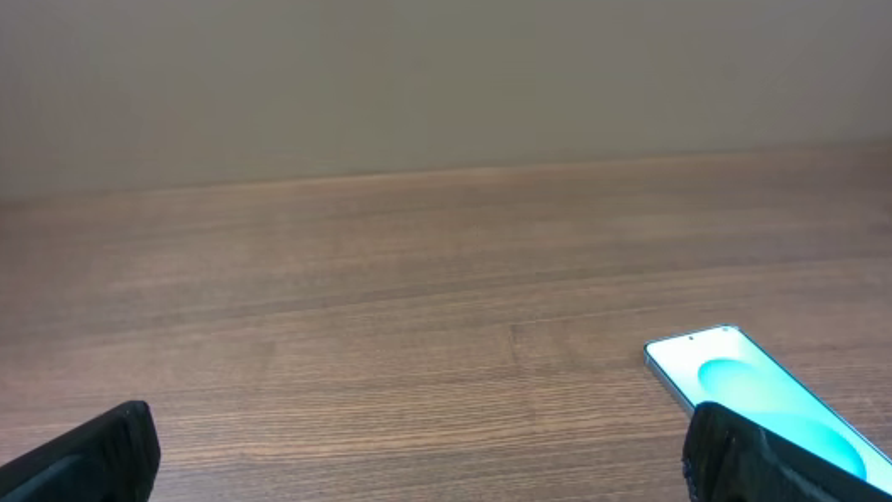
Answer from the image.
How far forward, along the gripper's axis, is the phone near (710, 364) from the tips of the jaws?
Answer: Estimated 19 centimeters.
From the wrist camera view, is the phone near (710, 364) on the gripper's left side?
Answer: No.
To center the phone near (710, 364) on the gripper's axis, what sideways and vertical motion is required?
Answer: It's 17 centimeters to the right and 14 centimeters down in the gripper's frame.
